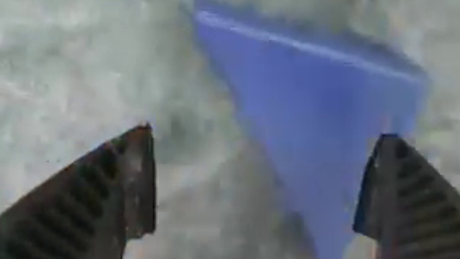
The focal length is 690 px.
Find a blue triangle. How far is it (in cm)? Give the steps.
Location: (310, 109)
Opposite edges: (256, 137), (406, 55)
Size in pixels = sqrt((406 - 256)^2 + (137 - 55)^2) = 171 px
Real size: about 3.3 cm
Distance = focal length * real size / size in pixels = 690 * 3.3 / 171 = 13.3 cm
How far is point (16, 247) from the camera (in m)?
0.095
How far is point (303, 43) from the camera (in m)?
0.125
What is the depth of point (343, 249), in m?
0.146
